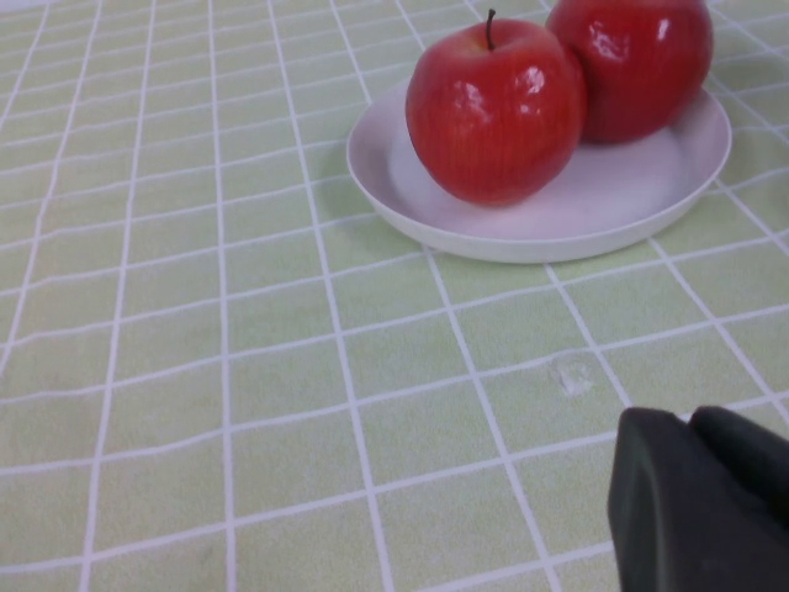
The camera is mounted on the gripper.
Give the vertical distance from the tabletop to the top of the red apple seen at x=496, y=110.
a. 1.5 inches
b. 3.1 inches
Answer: b
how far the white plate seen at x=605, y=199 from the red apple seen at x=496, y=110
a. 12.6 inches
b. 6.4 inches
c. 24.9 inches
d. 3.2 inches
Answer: d
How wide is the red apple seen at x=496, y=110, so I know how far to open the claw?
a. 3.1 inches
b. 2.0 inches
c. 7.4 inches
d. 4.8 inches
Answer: a
